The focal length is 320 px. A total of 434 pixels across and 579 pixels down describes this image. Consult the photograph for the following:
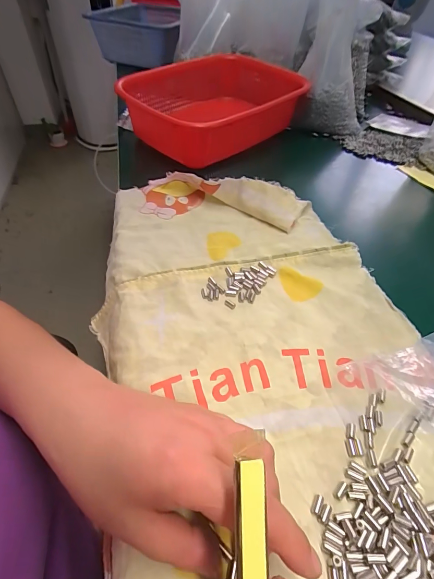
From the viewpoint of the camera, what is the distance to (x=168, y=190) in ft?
1.377

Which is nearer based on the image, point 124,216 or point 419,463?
point 419,463

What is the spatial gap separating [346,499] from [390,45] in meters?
0.885

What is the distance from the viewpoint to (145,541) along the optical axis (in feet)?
0.501

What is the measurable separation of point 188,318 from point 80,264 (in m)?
1.370

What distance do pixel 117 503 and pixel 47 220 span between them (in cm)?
182.6

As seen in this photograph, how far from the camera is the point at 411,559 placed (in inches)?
6.70

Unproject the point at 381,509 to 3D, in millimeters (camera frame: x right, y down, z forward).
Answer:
(97, 130, 188)

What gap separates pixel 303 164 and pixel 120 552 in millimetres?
594

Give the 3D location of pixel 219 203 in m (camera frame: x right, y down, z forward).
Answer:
(0.004, -0.110, 0.405)

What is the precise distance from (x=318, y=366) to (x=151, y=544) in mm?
165

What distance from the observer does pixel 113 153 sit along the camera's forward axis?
218.6 centimetres

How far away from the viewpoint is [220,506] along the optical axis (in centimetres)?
13.7

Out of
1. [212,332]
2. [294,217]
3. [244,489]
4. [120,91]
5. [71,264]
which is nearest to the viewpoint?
[244,489]

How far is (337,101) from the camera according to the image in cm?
51.7

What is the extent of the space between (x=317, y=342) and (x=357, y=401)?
2.15 inches

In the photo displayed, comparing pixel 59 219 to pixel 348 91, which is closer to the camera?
pixel 348 91

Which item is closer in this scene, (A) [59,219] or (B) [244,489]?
(B) [244,489]

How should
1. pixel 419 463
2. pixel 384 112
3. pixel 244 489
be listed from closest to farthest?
pixel 244 489 → pixel 419 463 → pixel 384 112

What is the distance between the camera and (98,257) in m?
1.503

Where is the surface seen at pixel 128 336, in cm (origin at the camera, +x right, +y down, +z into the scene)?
(-7.3, 3.9, 26.3)

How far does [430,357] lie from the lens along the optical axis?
252mm

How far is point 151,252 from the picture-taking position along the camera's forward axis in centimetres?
34.3
